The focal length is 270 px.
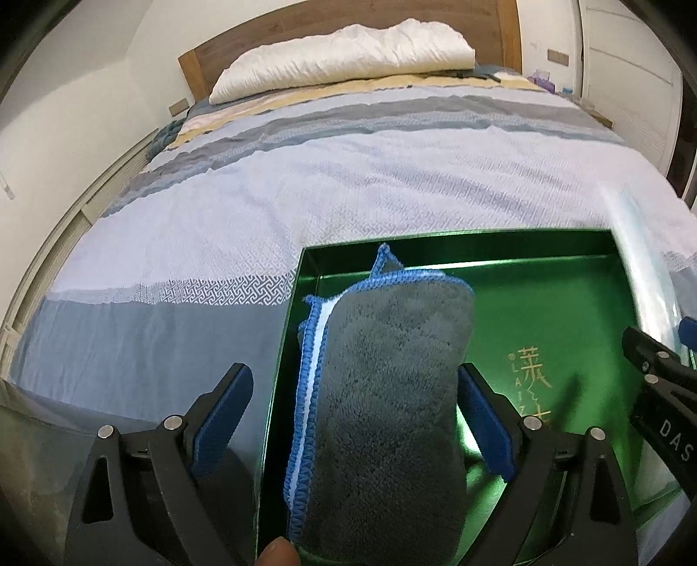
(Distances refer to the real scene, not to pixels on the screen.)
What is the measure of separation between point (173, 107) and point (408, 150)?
1.683m

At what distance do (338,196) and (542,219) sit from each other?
21.0cm

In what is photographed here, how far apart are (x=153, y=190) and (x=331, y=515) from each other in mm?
690

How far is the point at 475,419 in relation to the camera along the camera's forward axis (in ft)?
0.278

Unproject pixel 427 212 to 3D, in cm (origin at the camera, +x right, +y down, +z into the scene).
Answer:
(7.2, -7.3, 23.1)

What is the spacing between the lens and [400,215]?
23.6cm

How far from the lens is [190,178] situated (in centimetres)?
43.3

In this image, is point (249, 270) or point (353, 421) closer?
point (353, 421)

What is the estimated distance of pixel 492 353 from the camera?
14.3 centimetres

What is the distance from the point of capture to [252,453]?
0.453 ft

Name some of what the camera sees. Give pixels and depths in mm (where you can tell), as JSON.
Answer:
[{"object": "white pillow", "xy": [343, 57]}, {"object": "bed", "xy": [357, 183], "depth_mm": 281}, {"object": "folded grey towel", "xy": [387, 392], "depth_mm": 96}, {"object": "shallow green tray", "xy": [544, 304], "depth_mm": 152}]

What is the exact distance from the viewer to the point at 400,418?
8.9 centimetres

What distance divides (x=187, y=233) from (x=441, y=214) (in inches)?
11.93

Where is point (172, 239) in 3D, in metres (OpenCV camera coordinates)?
(-0.237, -0.071, 0.301)

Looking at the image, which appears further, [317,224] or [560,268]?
[317,224]

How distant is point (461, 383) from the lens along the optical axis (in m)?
0.099

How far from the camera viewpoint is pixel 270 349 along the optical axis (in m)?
0.180

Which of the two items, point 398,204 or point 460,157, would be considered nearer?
point 398,204
